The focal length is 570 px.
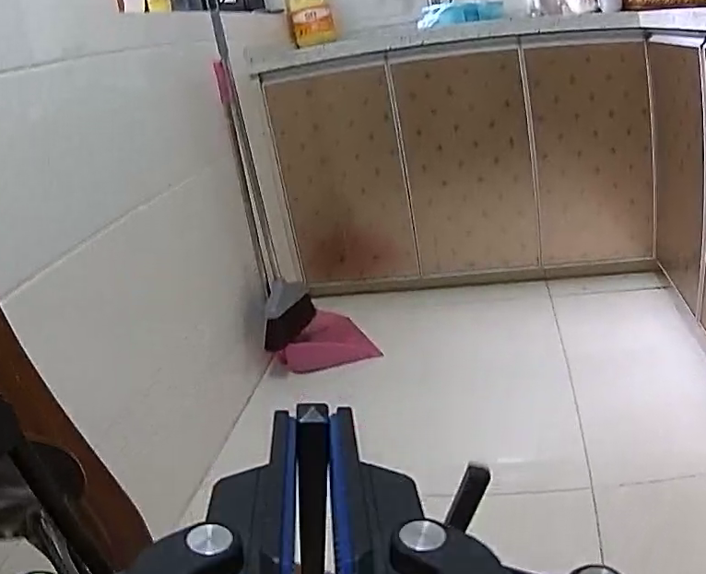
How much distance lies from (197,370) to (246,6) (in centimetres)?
134.4

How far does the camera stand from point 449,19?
1.49 m

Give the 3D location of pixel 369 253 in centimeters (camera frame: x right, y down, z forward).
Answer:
(5.1, -10.4, 177.9)

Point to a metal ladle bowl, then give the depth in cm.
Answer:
[0,502], 17.4 cm

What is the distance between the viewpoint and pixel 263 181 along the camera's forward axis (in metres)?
1.51

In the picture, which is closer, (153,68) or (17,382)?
(17,382)

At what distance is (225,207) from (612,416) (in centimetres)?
99.0

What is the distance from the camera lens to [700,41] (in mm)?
963

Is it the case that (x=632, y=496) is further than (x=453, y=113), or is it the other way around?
(x=453, y=113)

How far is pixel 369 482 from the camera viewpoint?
9.5cm

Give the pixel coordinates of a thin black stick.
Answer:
(314, 571)

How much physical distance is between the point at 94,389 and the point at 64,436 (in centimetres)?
59.3

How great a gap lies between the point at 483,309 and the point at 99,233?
1099 millimetres

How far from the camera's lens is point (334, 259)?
5.950 ft

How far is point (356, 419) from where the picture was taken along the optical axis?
126.0 centimetres

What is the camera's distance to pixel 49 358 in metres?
0.74

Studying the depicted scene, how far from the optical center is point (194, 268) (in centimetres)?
116.8

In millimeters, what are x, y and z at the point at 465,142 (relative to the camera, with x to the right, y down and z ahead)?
(322, -408, 1556)

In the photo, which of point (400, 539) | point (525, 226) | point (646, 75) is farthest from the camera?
point (525, 226)
